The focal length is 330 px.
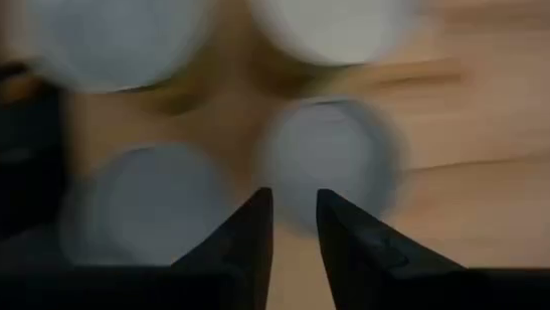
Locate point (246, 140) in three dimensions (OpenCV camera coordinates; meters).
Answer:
(-0.019, -0.010, 0.225)

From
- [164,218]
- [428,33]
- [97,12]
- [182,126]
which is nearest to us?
[97,12]

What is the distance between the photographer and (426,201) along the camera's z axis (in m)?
0.29

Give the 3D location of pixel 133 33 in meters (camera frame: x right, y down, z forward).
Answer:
(-0.054, -0.046, 0.121)

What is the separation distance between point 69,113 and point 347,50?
0.642 feet

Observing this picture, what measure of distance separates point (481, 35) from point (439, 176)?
131 millimetres

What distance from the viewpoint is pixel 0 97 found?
9.02 inches

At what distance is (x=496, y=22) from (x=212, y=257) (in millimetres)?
339

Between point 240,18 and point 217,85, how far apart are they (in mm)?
48

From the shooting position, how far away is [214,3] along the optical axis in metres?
0.22

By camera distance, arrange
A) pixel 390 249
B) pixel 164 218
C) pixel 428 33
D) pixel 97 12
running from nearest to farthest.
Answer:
pixel 390 249, pixel 97 12, pixel 164 218, pixel 428 33

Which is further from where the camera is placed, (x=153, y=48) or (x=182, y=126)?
(x=182, y=126)

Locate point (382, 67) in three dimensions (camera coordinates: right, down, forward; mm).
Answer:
(92, -75, 279)

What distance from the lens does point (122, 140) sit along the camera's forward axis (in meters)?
0.22

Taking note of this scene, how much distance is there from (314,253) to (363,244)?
0.17 m

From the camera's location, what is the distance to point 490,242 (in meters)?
0.30

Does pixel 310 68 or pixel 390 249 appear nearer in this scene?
pixel 390 249

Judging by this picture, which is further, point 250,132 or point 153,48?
point 250,132

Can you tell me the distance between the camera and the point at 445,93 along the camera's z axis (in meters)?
0.29

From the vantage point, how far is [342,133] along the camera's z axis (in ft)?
0.48

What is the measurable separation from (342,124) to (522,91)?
249mm

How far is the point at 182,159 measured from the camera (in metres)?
0.14

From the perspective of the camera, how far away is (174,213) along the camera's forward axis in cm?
14.6
